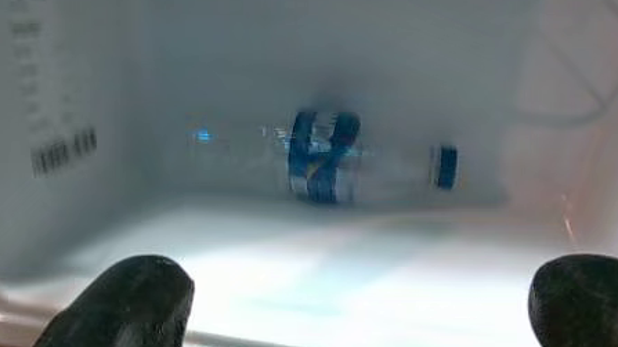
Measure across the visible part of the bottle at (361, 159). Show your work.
True size ≈ 11.8 cm
Opposite edges: (288, 156), (457, 163)
Apparent size = sqrt((457 - 288)^2 + (163 - 156)^2) = 169 px
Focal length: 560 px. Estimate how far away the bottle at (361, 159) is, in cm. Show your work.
Depth = focal length * true size / apparent size = 560 * 11.8 / 169 = 39.1 cm
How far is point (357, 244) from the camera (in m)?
0.361
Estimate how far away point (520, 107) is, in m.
0.373
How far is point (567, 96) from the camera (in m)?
0.364
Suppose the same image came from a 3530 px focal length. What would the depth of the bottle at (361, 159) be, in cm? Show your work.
Depth = focal length * true size / apparent size = 3530 * 11.8 / 169 = 246.5 cm
